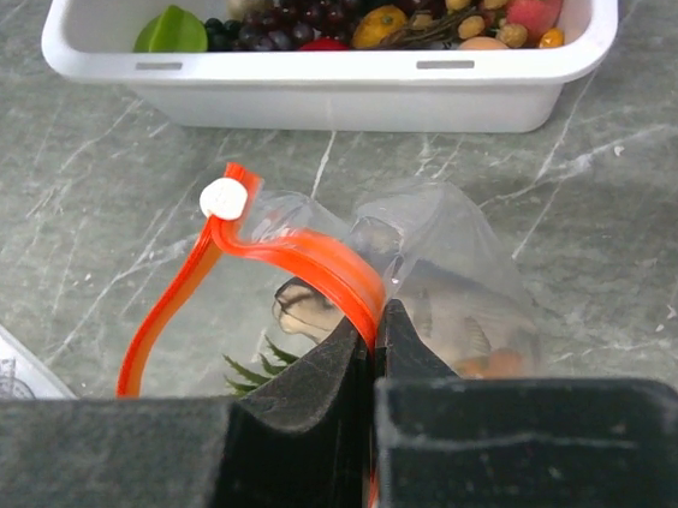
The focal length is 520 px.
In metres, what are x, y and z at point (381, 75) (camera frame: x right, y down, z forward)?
(0.029, -0.119, 0.342)

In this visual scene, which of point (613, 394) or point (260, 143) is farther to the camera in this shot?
point (260, 143)

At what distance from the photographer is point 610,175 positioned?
0.428 m

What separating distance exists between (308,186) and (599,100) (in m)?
0.280

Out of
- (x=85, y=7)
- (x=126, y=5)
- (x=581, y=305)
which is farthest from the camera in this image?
(x=126, y=5)

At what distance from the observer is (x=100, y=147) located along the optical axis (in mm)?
572

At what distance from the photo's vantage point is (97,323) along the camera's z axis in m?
0.515

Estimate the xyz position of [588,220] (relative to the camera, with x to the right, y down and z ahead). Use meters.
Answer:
(0.213, -0.029, 0.423)

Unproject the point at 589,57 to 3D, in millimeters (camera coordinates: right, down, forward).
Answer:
(157, -124, 308)

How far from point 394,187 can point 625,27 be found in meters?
0.269

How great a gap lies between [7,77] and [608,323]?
2.256 feet

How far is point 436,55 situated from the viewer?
335 millimetres

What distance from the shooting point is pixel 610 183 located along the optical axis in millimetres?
427

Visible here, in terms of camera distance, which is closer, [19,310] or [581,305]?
[581,305]

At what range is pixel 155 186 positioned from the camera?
0.541 meters

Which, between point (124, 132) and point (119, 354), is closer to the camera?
point (119, 354)

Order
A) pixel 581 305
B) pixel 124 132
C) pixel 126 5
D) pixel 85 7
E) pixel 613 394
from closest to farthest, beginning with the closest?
pixel 613 394, pixel 581 305, pixel 85 7, pixel 126 5, pixel 124 132

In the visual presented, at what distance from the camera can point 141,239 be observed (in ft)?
1.734

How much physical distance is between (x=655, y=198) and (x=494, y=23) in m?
0.205

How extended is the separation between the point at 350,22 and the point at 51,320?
0.399 m

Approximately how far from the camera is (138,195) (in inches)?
21.40

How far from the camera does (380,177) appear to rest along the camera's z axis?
0.482m

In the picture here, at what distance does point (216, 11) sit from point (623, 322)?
510mm
